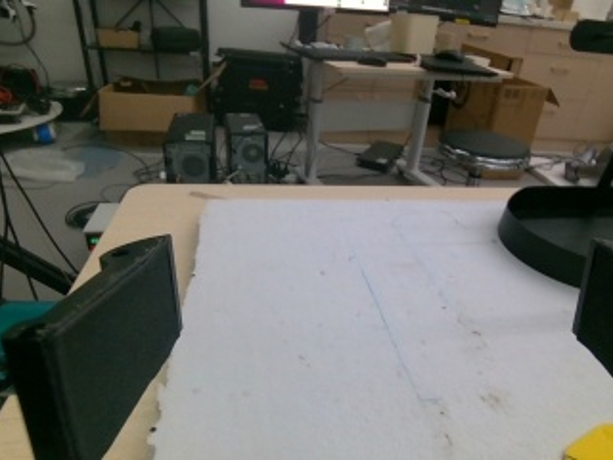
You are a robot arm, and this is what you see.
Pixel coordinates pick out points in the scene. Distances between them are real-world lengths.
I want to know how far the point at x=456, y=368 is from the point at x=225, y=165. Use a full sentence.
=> The distance separating the point at x=456, y=368 and the point at x=225, y=165 is roughly 1.636 m.
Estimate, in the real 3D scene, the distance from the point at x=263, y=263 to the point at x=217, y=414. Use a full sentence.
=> Taking depth into account, the point at x=263, y=263 and the point at x=217, y=414 are 0.139 m apart.
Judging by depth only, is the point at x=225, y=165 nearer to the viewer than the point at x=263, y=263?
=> Nope.
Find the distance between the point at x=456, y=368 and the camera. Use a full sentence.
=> The range from the camera to the point at x=456, y=368 is 0.247 m.
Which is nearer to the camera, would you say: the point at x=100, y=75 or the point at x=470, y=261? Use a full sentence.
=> Of the point at x=100, y=75 and the point at x=470, y=261, the one in front from the camera's view is the point at x=470, y=261.
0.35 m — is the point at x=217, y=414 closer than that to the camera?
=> Yep.
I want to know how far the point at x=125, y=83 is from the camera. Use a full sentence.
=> From the viewpoint of this photo, the point at x=125, y=83 is 2.508 m away.
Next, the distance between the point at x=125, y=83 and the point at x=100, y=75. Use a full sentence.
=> The real-world distance between the point at x=125, y=83 and the point at x=100, y=75 is approximately 0.478 m.
